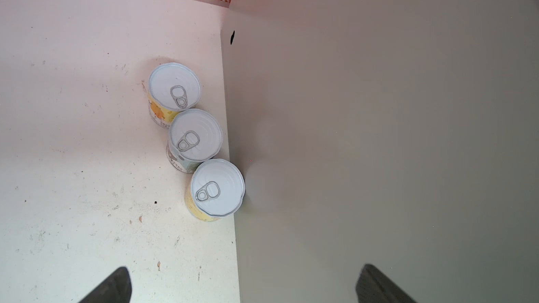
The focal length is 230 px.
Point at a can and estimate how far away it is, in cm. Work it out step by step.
Pixel: (175, 87)
Edges: (152, 71), (185, 109)
Size in the image = sqrt((185 - 152)^2 + (109 - 71)^2) = 50 px
Actual size: about 7.0 cm
Distance = focal length * actual size / size in the image = 230 * 7.0 / 50 = 32.2 cm
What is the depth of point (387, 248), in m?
0.125
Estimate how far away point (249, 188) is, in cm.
31.1
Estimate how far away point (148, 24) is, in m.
0.423
